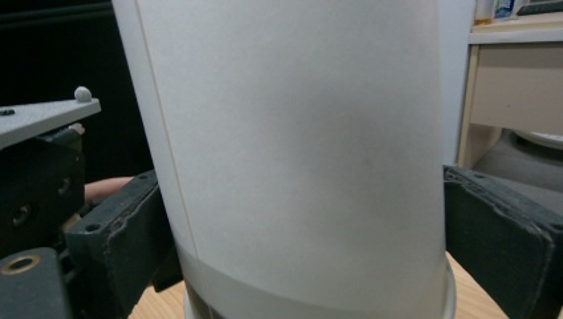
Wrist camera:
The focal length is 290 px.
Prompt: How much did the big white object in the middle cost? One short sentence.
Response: I can't tell its price from a photo.

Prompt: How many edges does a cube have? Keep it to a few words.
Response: Twelve edges

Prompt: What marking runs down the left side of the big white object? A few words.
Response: A thin straight seam line

Prompt: By how much does the camera's distance to the spot at column 470, row 112 exceed its distance to the top cup at column 299, row 145?
Response: 126.0 cm.

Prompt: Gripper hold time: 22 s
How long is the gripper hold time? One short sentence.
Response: The gripper hold time is 22 s.

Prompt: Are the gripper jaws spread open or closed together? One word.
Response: Open

